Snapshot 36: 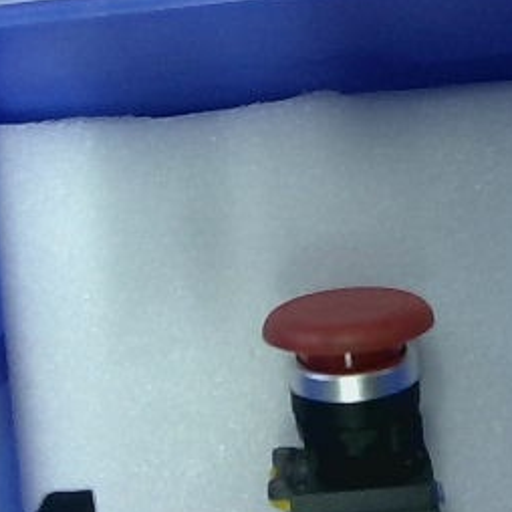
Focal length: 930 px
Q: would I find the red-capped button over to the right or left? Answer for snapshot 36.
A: right
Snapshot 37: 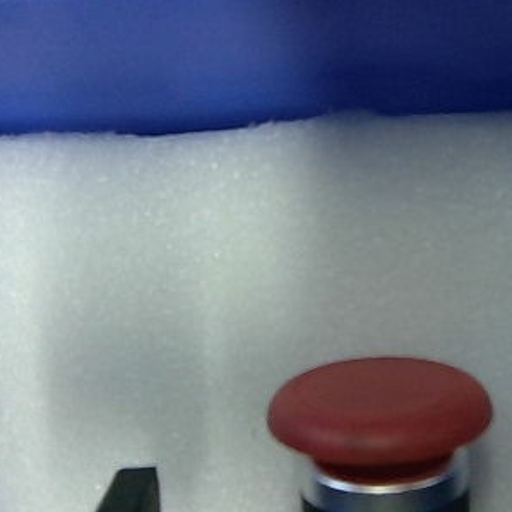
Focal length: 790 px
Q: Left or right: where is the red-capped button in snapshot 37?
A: right
